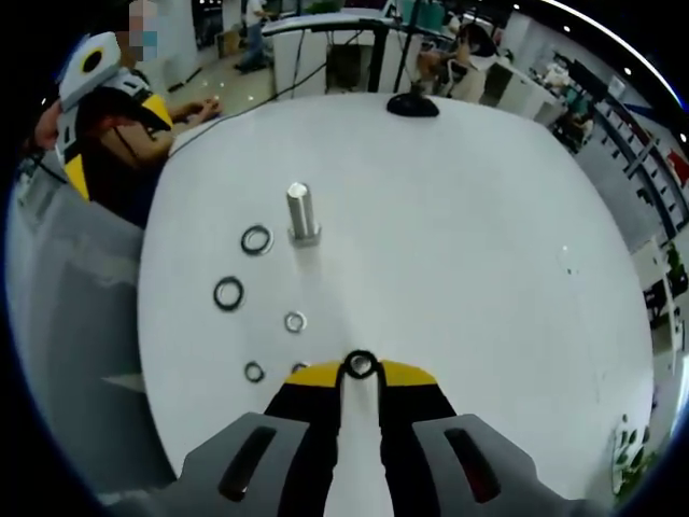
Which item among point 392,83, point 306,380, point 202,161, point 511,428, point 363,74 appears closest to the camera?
point 306,380

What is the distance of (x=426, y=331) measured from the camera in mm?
196

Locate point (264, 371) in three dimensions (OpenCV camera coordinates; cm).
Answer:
(-7.5, 9.3, 17.0)

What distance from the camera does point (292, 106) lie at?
1.145 ft

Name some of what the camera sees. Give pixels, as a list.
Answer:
- small ring [362, 366]

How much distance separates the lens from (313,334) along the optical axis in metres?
0.188

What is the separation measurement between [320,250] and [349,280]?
0.138ft

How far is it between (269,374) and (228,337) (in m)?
0.051

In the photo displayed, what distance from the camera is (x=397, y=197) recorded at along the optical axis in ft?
0.856

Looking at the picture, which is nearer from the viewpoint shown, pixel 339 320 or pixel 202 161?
pixel 339 320

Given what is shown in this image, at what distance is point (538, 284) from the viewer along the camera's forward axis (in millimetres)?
227

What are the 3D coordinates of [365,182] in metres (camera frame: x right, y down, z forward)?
(0.016, -0.098, 0.267)

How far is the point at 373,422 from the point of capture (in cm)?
15.8

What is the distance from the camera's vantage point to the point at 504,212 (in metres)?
0.273

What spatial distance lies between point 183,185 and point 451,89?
2110 millimetres

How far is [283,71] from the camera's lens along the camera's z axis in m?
1.351

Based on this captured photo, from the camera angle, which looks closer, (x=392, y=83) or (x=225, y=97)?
(x=392, y=83)

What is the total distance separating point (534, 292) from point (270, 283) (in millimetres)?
310
